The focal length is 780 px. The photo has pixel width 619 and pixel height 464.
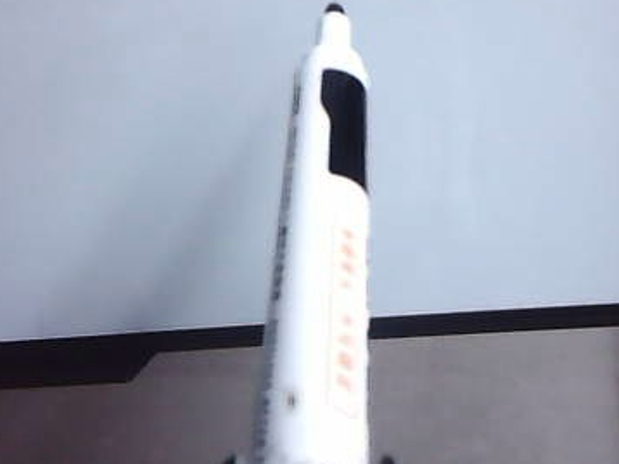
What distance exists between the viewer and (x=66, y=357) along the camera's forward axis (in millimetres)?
522

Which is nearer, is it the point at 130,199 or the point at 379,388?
the point at 130,199

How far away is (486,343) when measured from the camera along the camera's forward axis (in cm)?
144.2

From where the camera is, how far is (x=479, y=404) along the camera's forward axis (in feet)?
4.37

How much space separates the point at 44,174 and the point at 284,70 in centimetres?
15.5

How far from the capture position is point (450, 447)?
4.181 feet

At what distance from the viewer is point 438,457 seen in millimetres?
1265

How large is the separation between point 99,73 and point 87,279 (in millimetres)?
140

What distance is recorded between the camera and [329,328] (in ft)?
0.35

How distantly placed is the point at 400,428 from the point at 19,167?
1001 mm

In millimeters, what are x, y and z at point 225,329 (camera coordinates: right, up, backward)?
(-51, -60, -498)

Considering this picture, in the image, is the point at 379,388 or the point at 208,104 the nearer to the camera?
the point at 208,104

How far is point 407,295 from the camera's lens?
459 millimetres

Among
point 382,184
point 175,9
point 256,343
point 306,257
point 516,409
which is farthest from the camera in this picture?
point 516,409

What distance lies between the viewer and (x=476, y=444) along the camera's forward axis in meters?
1.27

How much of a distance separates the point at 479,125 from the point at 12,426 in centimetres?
141.3

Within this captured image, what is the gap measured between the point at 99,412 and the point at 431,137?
129.6 cm

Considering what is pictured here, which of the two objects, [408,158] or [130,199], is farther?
[130,199]

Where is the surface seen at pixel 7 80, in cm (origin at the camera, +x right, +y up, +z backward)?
(-15.4, 7.8, -41.8)

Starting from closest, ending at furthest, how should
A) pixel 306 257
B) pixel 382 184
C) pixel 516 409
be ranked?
1. pixel 306 257
2. pixel 382 184
3. pixel 516 409

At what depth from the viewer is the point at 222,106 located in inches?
15.95

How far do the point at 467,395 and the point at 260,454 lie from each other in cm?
130.9

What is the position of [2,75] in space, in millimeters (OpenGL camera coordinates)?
(-157, 81, -417)
